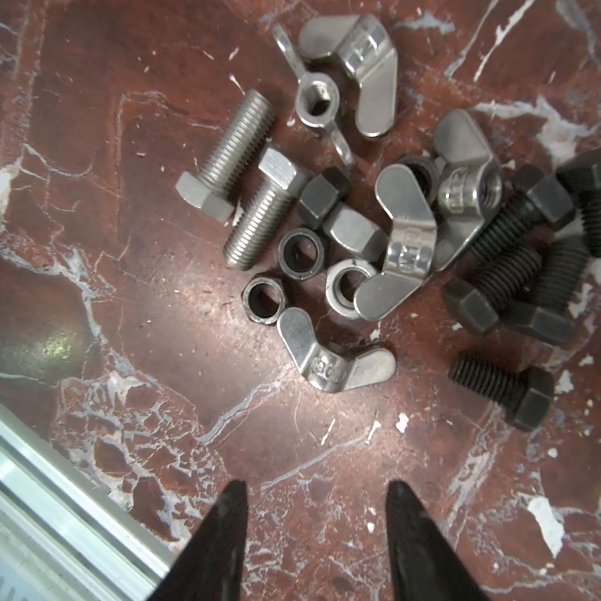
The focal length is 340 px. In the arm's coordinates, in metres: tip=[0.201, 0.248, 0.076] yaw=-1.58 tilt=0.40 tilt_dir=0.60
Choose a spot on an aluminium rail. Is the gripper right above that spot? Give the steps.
Aluminium rail: pixel (0, 416)
Spot straight below the gripper: (350, 395)
Gap right in the picture ~ -0.224 m
Gap up in the picture ~ -0.035 m
Picture right, in the arm's axes = (cos(yaw), sin(yaw)) = (cos(-1.58), sin(-1.58)) = (-0.009, -1.000)
Picture up, in the arm's axes = (-sin(yaw), cos(yaw)) = (1.000, -0.009)
Move = gap right * picture right + gap up * picture up = -0.224 * (-0.009, -1.000) + (-0.035) * (1.000, -0.009) = (-0.033, 0.224) m
New position = tip + move = (0.201, 0.248) + (-0.033, 0.224) = (0.168, 0.472) m
Distance to move = sqrt((-0.033)**2 + 0.224**2) = 0.226 m
Lined up (within 0.02 m)? 0.226 >= 0.02, so no
